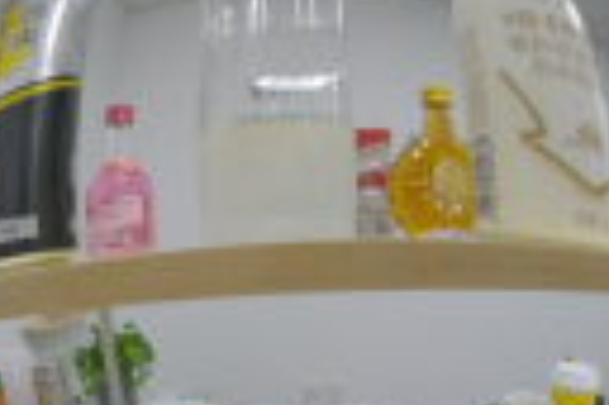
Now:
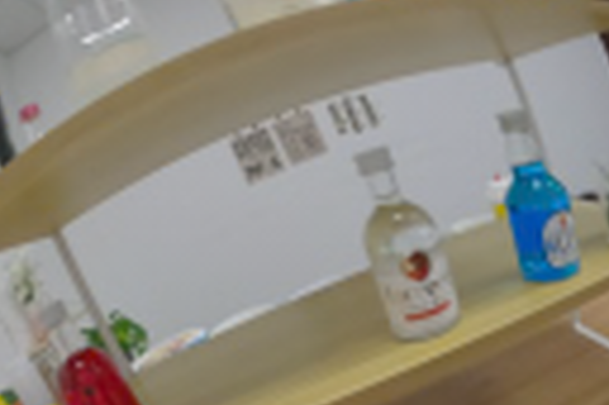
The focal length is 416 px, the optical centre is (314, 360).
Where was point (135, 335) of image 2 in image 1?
[142, 355]
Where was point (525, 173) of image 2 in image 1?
out of view
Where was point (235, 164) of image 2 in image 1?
hidden
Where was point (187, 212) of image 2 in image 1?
hidden
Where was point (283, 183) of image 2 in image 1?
hidden
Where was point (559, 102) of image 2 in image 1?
out of view
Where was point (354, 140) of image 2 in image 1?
hidden
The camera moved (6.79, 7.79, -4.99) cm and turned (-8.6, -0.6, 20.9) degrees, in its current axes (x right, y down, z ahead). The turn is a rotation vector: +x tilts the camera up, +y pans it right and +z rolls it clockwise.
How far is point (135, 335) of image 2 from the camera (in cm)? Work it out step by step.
In image 1: (142, 355)
Lens distortion: too large to triangulate
Depth ≈ 136.9 cm
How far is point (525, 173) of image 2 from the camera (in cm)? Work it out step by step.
In image 1: out of view, so can't triangulate
Depth ≈ 19.0 cm
